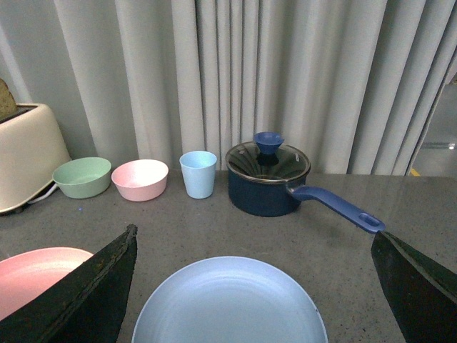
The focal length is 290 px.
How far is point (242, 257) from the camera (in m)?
0.42
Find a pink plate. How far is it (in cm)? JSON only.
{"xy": [36, 274], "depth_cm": 41.1}
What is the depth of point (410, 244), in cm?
49.7
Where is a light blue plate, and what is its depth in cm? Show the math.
Pixel: (230, 304)
Edge pixels: (148, 299), (310, 299)
Apparent span = 310 − 148 = 162 px
True span ≈ 20.6 cm
Distance from the camera = focal length × true span / apparent span = 290 × 20.6 / 162 = 36.9 cm
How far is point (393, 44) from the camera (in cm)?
54.3
